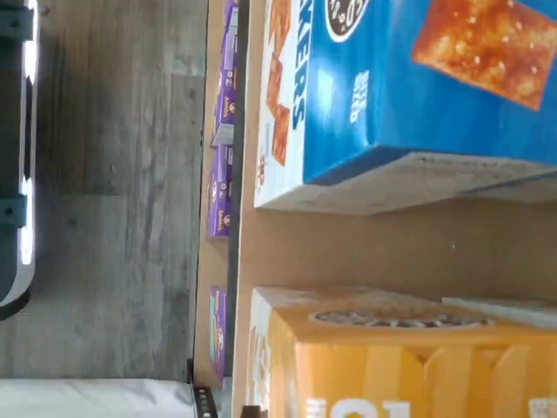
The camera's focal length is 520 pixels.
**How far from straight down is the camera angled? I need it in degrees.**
12

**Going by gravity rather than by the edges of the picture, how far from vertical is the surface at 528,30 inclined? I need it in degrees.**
89

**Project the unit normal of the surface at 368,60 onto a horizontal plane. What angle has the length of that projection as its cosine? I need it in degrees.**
1

